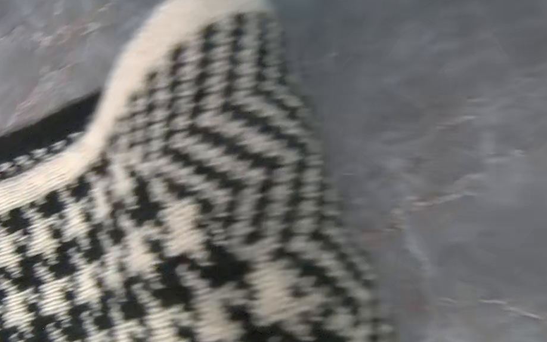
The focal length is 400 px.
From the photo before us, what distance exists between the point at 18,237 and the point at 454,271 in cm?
18.3

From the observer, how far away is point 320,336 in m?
0.123

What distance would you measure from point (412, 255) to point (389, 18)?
0.082 m

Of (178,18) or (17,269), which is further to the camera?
(17,269)

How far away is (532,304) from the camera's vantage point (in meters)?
0.157

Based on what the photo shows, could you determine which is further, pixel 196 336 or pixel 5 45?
pixel 5 45

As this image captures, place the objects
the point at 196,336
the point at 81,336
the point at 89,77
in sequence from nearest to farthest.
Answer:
the point at 196,336, the point at 81,336, the point at 89,77

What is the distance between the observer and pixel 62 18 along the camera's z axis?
183 millimetres

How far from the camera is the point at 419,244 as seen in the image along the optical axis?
16.1 cm

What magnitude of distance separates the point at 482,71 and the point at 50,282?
0.189 meters

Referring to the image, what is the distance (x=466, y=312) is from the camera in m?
0.157

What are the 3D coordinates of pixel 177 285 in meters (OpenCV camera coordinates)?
(-0.033, 0.036, 0.131)

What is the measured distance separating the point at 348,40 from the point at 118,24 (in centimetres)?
9.9

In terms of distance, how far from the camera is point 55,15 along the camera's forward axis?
0.184 metres

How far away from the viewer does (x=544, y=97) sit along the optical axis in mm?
167

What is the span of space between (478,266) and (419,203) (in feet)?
0.088

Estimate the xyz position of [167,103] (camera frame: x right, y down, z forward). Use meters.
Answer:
(-0.038, -0.022, 0.141)

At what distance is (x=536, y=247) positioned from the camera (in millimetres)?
160

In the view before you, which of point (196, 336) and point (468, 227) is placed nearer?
point (196, 336)

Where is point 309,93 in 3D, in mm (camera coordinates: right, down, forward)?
(11, -27, 172)

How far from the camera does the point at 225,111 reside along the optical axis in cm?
13.6

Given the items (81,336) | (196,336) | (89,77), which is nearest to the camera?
(196,336)

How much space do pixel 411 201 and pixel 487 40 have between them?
0.186 ft
